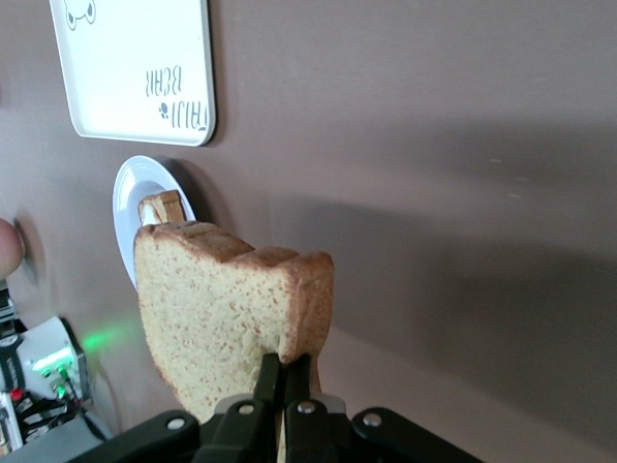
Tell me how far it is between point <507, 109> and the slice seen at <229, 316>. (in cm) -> 19.6 cm
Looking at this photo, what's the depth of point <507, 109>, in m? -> 0.232 m
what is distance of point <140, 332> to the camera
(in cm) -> 69.9 cm
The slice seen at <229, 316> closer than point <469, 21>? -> yep
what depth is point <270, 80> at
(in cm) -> 35.2 cm
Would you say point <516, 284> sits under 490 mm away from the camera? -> yep
